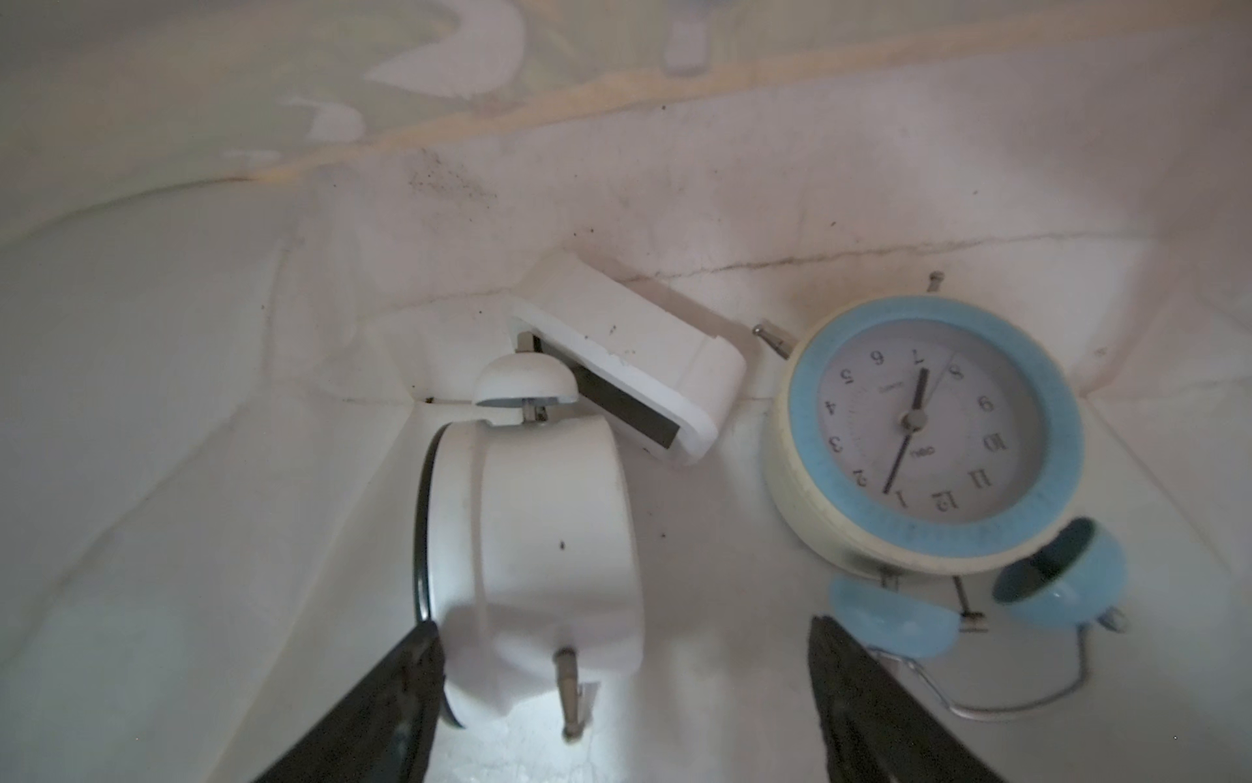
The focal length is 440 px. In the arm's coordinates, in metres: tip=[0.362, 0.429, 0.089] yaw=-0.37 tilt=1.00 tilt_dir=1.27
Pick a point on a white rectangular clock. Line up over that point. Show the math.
White rectangular clock: pixel (644, 359)
Spot straight below the gripper: (628, 644)
Error right in the picture ≈ 0.005 m
Error up in the picture ≈ 0.078 m
Picture right, in the arm's axes = (cos(yaw), sin(yaw)) = (cos(-0.37), sin(-0.37)) = (0.932, -0.362)
Picture up, in the arm's axes = (-sin(yaw), cos(yaw)) = (0.362, 0.932)
Move = error right × picture right + error up × picture up = 0.005 × (0.932, -0.362) + 0.078 × (0.362, 0.932) = (0.033, 0.071) m
Goal = tip + move = (0.362, 0.429) + (0.033, 0.071) = (0.395, 0.500) m
Length of the move = √(0.033² + 0.071²) = 0.078 m
Already lined up (within 0.02 m)? 0.078 ≥ 0.02, so no
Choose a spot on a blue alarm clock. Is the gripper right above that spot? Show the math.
Blue alarm clock: pixel (921, 428)
Spot straight below the gripper: (628, 644)
Error right in the picture ≈ 0.086 m
Error up in the picture ≈ 0.054 m
Picture right, in the arm's axes = (cos(yaw), sin(yaw)) = (cos(-0.37), sin(-0.37)) = (0.932, -0.362)
Picture up, in the arm's axes = (-sin(yaw), cos(yaw)) = (0.362, 0.932)
Move = error right × picture right + error up × picture up = 0.086 × (0.932, -0.362) + 0.054 × (0.362, 0.932) = (0.100, 0.019) m
Goal = tip + move = (0.362, 0.429) + (0.100, 0.019) = (0.462, 0.448) m
Length of the move = √(0.100² + 0.019²) = 0.102 m
Lined up (within 0.02 m)? 0.102 ≥ 0.02, so no
